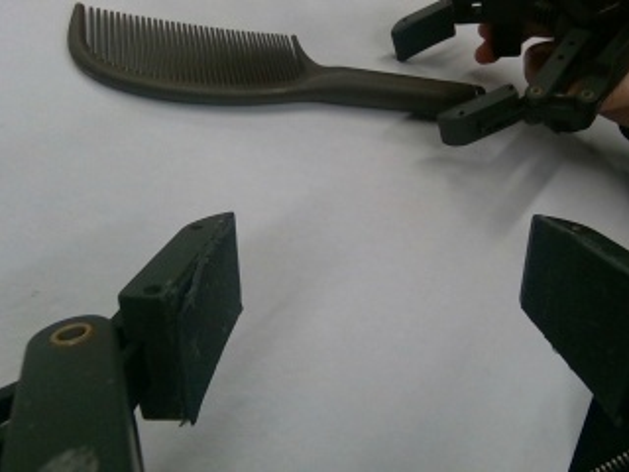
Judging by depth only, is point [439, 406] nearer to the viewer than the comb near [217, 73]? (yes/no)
Yes.
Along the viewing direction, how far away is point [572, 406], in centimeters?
It's 19.2 centimeters away.
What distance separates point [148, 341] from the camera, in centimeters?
6.9 centimeters.
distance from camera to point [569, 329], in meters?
I'd estimate 0.084 meters.
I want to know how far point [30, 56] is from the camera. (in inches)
Point [30, 56] sits about 6.9 inches away.
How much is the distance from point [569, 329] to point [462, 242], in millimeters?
Looks like 135 millimeters.
